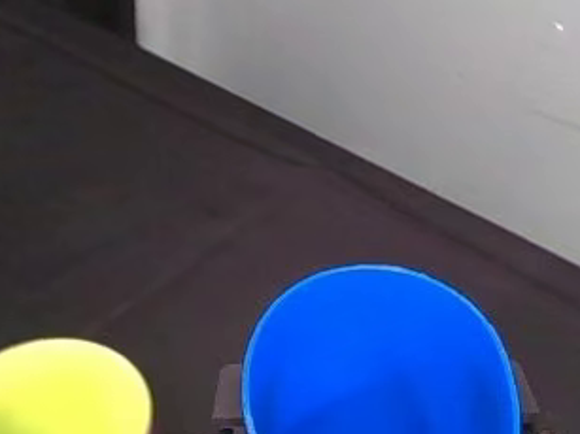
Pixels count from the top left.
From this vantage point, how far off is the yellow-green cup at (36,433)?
Its depth is about 0.268 m.
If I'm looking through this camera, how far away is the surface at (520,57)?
That's 0.695 m.
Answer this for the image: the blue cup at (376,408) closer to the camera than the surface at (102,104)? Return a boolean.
True
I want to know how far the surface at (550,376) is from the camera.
I'd estimate 0.387 m.
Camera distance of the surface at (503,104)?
0.730 m from the camera.
